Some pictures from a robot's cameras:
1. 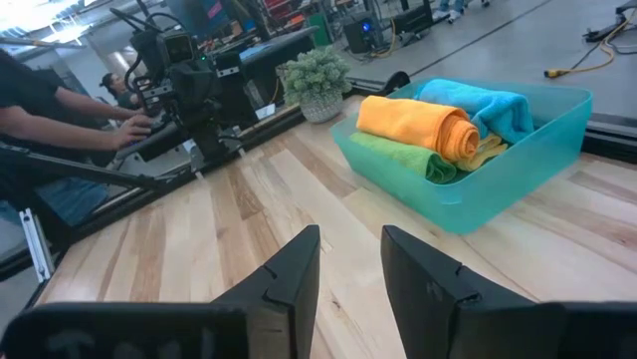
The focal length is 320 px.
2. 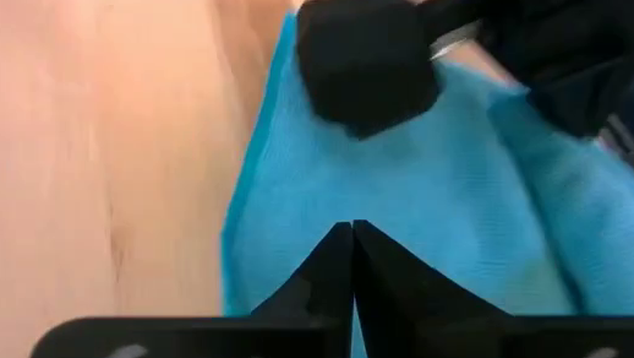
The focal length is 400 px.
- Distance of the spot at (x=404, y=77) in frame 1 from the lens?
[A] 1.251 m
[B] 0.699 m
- [B] 0.699 m
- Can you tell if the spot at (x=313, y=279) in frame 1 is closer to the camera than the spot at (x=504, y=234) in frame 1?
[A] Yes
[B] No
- [A] Yes
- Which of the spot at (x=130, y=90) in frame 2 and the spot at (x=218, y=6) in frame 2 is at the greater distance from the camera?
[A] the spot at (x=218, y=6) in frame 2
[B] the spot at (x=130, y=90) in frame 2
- [A] the spot at (x=218, y=6) in frame 2
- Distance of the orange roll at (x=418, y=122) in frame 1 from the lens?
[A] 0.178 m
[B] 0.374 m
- [B] 0.374 m
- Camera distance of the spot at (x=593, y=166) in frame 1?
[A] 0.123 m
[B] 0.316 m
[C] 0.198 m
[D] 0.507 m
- [B] 0.316 m
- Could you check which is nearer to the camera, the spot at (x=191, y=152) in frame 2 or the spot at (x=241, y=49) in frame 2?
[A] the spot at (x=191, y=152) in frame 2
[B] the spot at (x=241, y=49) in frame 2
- [A] the spot at (x=191, y=152) in frame 2
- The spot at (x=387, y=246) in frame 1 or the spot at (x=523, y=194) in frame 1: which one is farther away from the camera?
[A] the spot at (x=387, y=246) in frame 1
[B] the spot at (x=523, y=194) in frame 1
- [B] the spot at (x=523, y=194) in frame 1
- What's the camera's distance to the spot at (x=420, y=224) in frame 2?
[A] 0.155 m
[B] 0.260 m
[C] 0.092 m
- [A] 0.155 m
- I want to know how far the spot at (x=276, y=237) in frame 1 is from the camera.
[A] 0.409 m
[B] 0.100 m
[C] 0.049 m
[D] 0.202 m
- [A] 0.409 m
